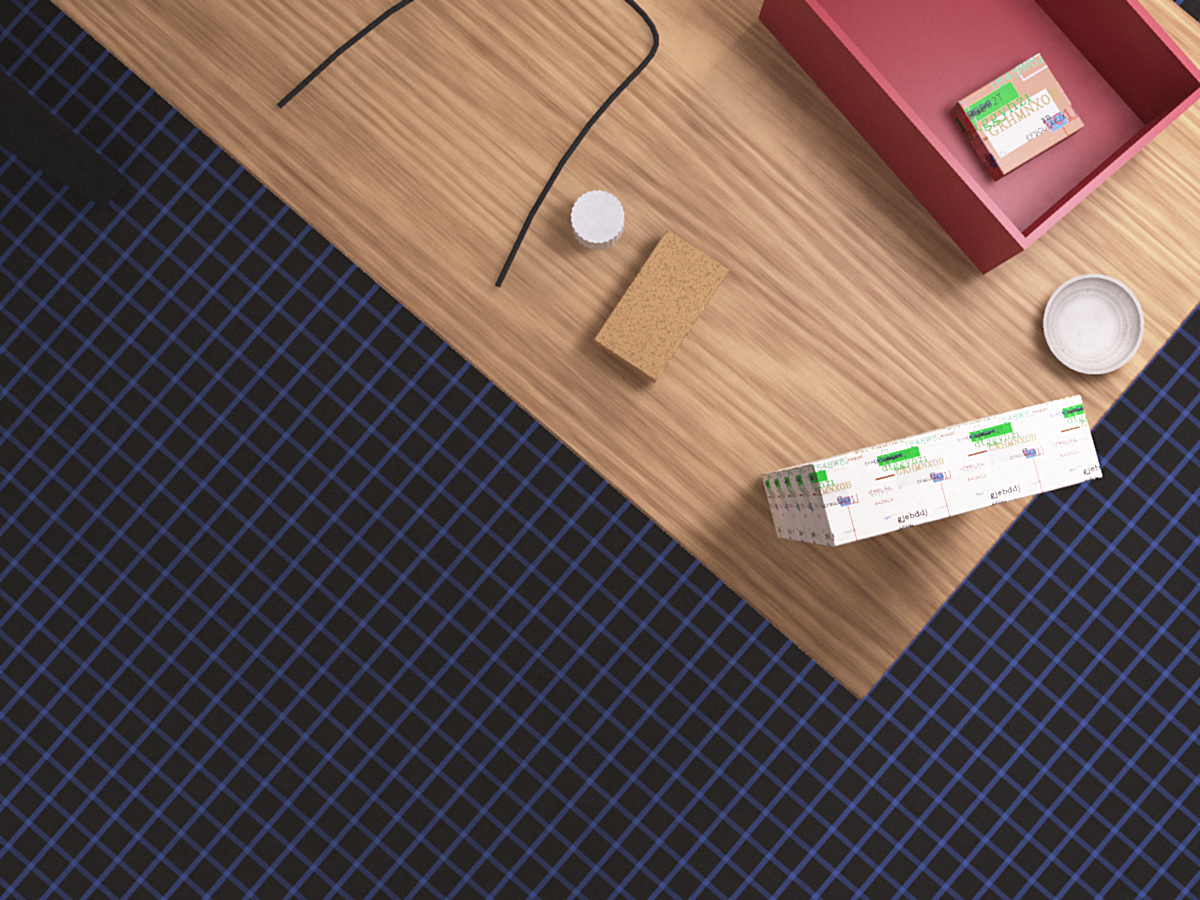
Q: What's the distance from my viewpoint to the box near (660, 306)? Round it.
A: Around 1.2 meters
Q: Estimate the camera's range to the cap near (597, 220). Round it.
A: Around 1.2 meters
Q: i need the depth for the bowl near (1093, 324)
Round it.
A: Around 1.2 meters
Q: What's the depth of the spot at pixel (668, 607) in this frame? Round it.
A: Around 2.1 meters
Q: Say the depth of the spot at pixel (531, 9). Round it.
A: Around 1.2 meters
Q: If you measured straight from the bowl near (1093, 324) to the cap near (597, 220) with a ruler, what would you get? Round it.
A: Around 0.4 meters
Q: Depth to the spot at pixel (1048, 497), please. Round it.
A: Around 2.1 meters
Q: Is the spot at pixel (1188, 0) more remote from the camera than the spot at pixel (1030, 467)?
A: Yes
